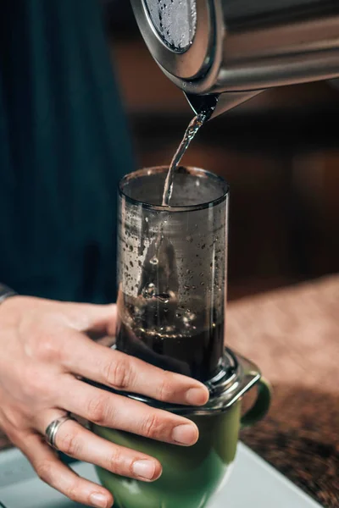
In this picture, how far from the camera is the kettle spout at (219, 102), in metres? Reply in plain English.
The kettle spout at (219, 102) sits 0.588 metres from the camera.
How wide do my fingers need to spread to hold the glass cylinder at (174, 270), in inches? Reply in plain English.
The true width of the glass cylinder at (174, 270) is 2.3 inches.
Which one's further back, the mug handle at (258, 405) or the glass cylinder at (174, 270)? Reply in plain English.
Between the glass cylinder at (174, 270) and the mug handle at (258, 405), the one that lies farther from the camera is the mug handle.
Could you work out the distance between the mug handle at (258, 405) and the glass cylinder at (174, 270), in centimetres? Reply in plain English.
Going straight from the mug handle at (258, 405) to the glass cylinder at (174, 270) covers 14.0 centimetres.
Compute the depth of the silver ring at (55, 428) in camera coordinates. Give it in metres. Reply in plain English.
The distance between the lens and the silver ring at (55, 428) is 0.660 metres.
